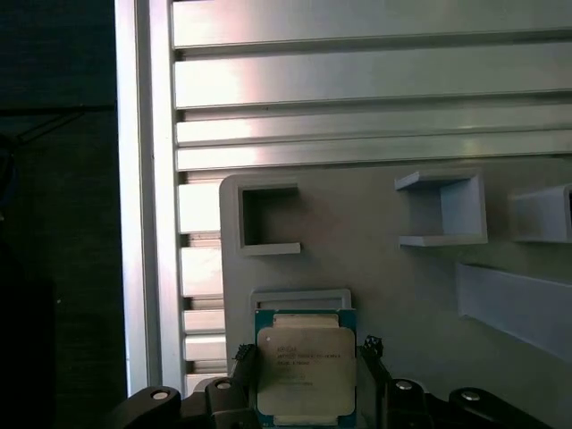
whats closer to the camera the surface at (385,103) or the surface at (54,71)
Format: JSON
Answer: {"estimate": "surface at (385,103)"}
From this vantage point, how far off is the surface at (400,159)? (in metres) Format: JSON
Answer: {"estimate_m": 0.223}
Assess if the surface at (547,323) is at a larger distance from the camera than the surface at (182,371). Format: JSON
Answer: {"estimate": false}
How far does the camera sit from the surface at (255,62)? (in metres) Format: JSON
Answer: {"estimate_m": 0.226}
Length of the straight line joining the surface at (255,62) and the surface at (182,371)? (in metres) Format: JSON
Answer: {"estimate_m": 0.202}
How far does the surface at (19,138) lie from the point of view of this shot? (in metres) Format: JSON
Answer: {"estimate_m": 0.969}
